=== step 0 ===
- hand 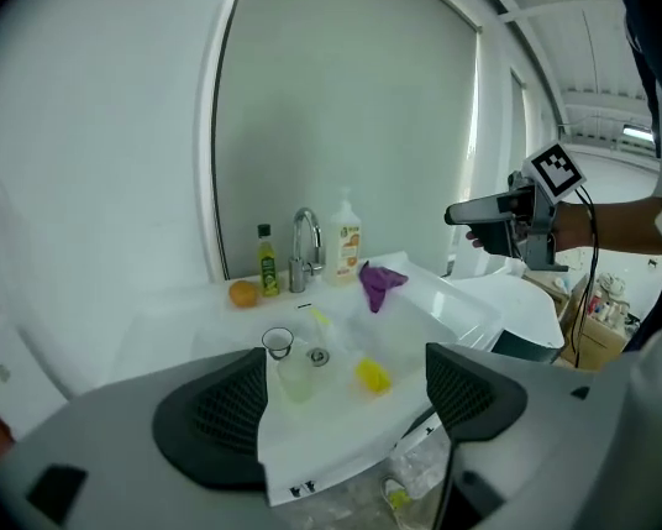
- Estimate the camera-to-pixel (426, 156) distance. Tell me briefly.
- The depth is 29.6 in.
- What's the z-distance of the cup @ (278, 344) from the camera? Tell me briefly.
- About 17.8 in.
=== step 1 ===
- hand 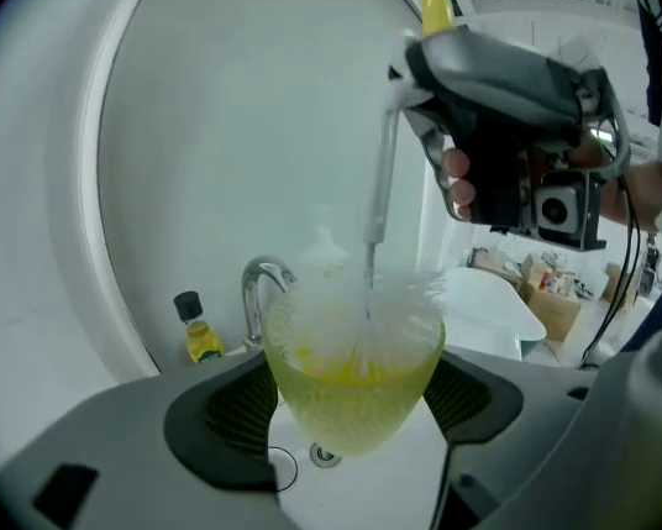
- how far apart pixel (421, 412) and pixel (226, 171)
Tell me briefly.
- Somewhere around 26.6 in.
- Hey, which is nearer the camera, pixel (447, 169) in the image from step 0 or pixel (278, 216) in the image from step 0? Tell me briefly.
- Should be pixel (278, 216) in the image from step 0.
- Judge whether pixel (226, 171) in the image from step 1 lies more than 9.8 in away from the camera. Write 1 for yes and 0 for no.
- 1
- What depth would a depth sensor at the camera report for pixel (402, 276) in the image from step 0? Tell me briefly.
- Roughly 26.5 in from the viewpoint.
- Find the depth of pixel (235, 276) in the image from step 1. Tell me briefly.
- 14.8 in.
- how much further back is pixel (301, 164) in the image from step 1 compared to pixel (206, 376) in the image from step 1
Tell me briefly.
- Around 13.4 in, I think.
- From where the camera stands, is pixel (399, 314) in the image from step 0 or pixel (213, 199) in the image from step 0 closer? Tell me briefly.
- Pixel (213, 199) in the image from step 0, by the look of it.
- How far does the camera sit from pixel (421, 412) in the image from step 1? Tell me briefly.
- About 13.7 in from the camera.
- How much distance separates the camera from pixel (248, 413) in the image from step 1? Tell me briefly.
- Around 3.4 in.
